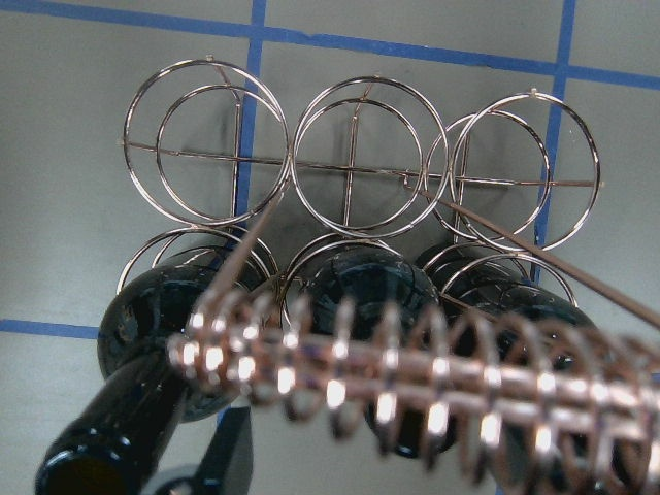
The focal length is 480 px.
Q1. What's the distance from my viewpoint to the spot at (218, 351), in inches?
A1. 5.9 inches

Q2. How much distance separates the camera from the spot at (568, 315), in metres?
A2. 0.192 metres

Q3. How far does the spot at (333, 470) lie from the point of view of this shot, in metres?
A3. 0.389 metres

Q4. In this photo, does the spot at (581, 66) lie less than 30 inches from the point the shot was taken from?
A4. yes

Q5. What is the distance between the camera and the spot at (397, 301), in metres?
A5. 0.203 metres

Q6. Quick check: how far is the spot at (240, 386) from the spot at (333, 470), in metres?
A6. 0.287 metres

